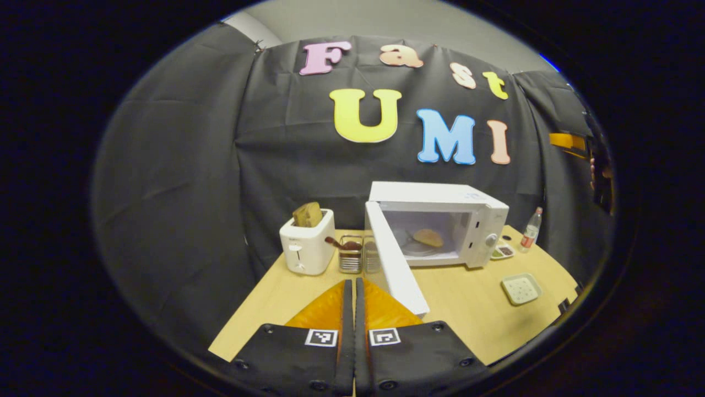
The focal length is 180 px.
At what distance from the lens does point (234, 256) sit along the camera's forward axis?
2.297 ft

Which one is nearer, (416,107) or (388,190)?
(388,190)

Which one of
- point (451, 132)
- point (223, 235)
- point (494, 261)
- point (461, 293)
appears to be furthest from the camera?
point (451, 132)

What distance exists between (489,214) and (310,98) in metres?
0.907

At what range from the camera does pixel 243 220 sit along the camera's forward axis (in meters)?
0.804

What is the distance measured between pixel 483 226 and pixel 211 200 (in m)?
1.033

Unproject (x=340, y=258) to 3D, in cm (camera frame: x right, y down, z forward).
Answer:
(-3.9, 20.3, 54.0)

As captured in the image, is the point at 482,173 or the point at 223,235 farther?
the point at 482,173

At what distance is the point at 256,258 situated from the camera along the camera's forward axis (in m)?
0.903

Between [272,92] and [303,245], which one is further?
[272,92]

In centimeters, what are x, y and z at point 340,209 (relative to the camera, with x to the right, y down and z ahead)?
(-5.5, 3.8, 83.6)

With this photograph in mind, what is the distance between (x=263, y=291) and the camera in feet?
1.365

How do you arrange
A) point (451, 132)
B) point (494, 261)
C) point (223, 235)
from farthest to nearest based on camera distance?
point (451, 132), point (223, 235), point (494, 261)

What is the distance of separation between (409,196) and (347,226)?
1.485ft

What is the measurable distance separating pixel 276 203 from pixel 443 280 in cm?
81.7

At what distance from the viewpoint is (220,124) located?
0.574m

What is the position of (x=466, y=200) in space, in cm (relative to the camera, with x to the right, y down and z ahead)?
(33.4, -0.6, 43.6)

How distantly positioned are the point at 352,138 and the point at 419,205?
1.645 ft

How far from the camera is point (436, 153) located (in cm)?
78.2

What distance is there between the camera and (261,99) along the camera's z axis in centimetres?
66.9

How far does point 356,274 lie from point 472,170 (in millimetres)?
847

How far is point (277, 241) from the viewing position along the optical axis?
890mm

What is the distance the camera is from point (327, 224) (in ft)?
1.806
